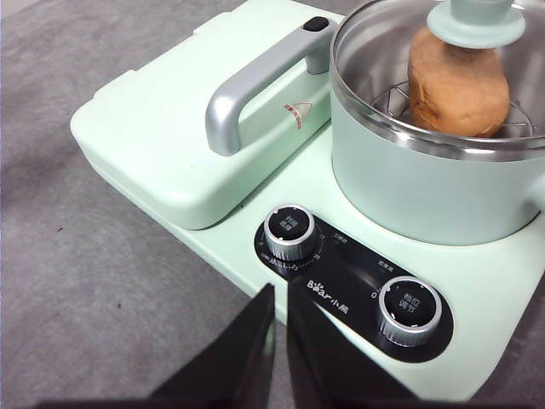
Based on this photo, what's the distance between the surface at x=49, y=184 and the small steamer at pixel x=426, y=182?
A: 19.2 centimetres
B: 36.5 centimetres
B: 36.5 centimetres

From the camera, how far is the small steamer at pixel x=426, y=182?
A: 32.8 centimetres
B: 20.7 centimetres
B: 20.7 centimetres

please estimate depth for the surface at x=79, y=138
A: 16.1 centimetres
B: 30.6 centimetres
B: 30.6 centimetres

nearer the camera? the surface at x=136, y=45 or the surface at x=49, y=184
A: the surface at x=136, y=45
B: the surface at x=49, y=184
B: the surface at x=49, y=184

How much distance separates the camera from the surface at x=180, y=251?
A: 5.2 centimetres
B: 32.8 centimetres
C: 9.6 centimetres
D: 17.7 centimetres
B: 32.8 centimetres

